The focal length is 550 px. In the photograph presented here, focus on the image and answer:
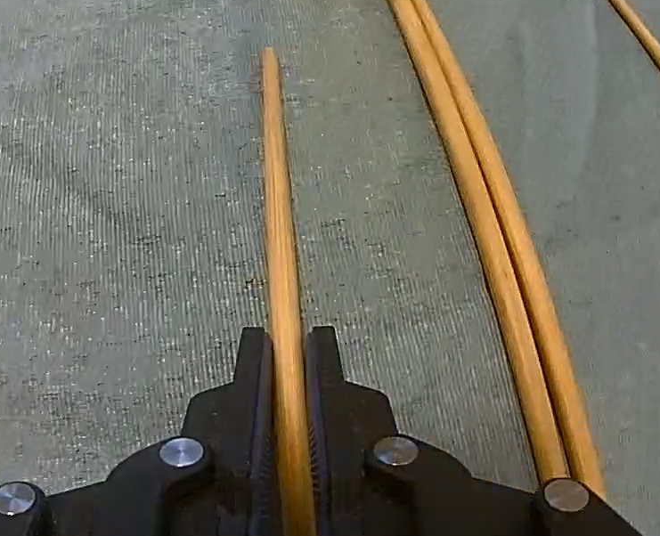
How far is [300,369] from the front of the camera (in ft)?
0.405

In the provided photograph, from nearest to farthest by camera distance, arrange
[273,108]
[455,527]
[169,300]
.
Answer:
[455,527] → [169,300] → [273,108]

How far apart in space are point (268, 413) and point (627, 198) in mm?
136

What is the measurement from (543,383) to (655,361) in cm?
4.4

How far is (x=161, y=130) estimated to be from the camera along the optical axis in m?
0.145

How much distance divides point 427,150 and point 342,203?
0.103 ft

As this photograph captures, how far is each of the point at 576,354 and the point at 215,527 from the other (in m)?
0.111

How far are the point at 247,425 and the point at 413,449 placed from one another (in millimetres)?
27

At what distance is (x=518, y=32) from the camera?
177 millimetres

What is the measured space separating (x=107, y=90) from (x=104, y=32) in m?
0.024

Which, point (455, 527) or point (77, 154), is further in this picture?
point (77, 154)

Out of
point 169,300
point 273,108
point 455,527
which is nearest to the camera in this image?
point 455,527

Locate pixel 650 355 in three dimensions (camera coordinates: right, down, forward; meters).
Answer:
(0.097, 0.029, 0.144)

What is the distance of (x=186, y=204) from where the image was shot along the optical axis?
0.139m

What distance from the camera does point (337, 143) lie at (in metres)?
0.151

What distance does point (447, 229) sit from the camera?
14.8cm

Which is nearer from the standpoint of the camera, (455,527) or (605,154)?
(455,527)

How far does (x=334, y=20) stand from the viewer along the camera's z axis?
16.7 cm

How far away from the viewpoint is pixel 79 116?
143 mm

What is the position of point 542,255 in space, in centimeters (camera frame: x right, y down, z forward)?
(6.1, -0.3, 14.9)

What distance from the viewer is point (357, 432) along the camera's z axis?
8.8cm

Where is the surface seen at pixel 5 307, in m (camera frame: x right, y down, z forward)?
(-0.082, 0.012, 0.123)
